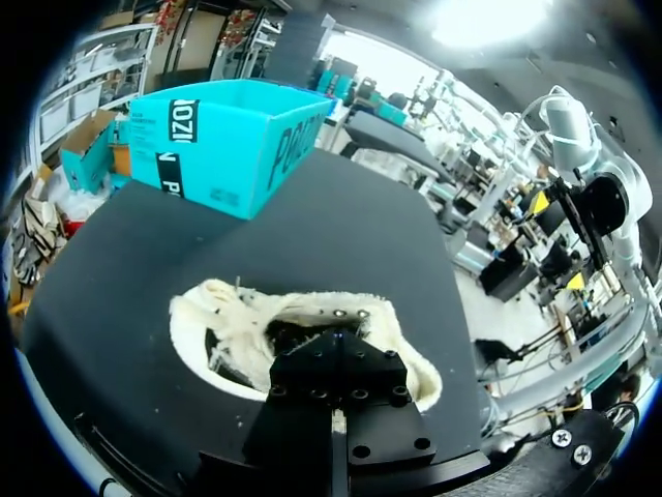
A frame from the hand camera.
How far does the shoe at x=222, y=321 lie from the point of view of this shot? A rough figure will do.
13cm
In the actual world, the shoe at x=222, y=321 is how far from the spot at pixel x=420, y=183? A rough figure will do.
138cm
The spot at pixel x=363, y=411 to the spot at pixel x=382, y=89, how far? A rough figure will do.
581cm
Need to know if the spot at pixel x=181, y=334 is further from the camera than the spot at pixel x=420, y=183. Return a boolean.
False
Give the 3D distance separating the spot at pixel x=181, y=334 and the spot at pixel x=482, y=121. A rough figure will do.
225cm
